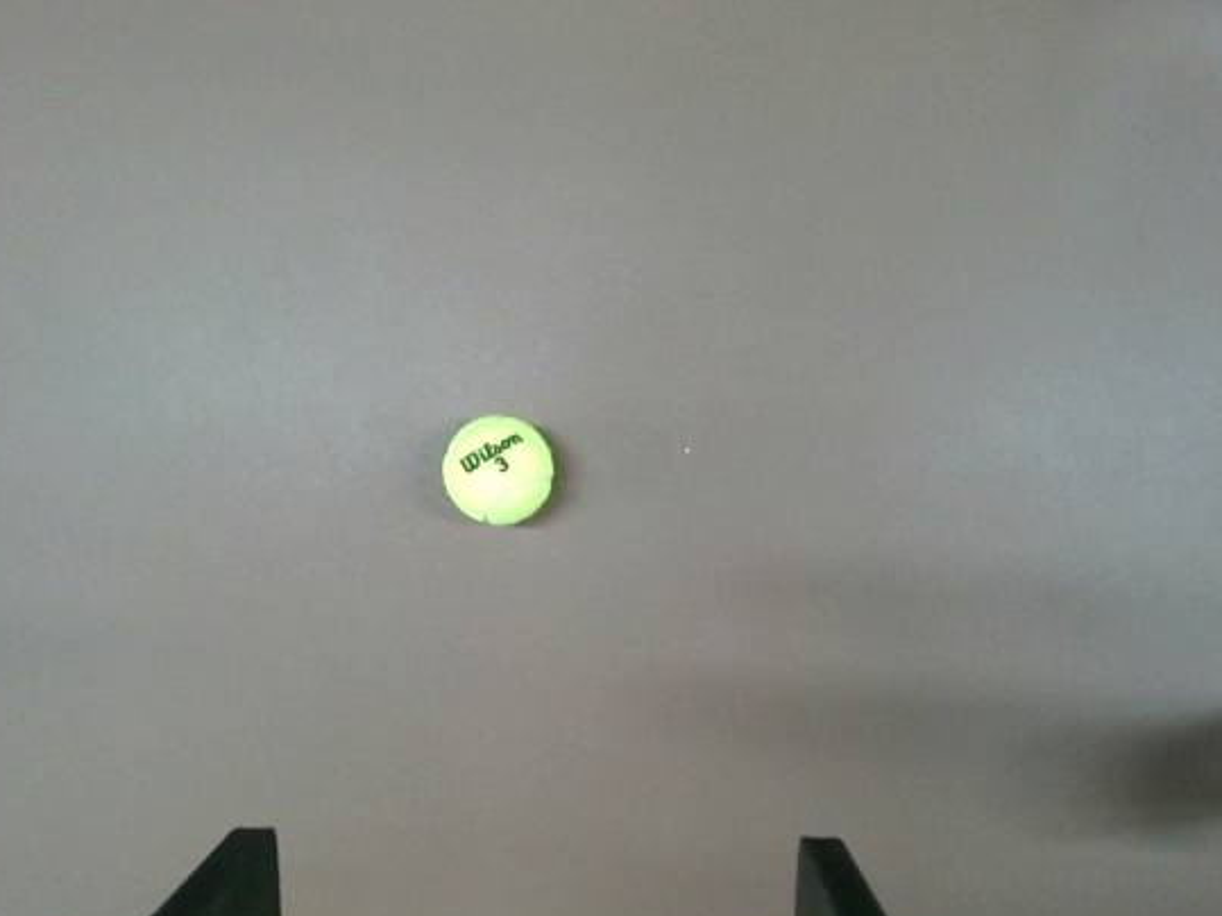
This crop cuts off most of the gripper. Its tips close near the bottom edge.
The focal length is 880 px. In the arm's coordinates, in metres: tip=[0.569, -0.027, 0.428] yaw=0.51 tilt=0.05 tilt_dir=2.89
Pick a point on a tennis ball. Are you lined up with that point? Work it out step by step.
Tennis ball: pixel (499, 454)
Spot straight below the gripper: (602, 610)
Error right in the image ≈ -0.058 m
Error up in the image ≈ 0.103 m
Image right, in the arm's axes = (cos(yaw), sin(yaw)) = (cos(0.51), sin(0.51)) = (0.873, 0.488)
Image up, in the arm's axes = (-sin(yaw), cos(yaw)) = (-0.488, 0.873)
Move = error right × image right + error up × image up = -0.058 × (0.873, 0.488) + 0.103 × (-0.488, 0.873) = (-0.101, 0.062) m
Goal = tip + move = (0.569, -0.027) + (-0.101, 0.062) = (0.468, 0.035) m
Length of the move = √((-0.101)² + 0.062²) = 0.119 m
Lined up (within 0.02 m)? 0.119 ≥ 0.02, so no
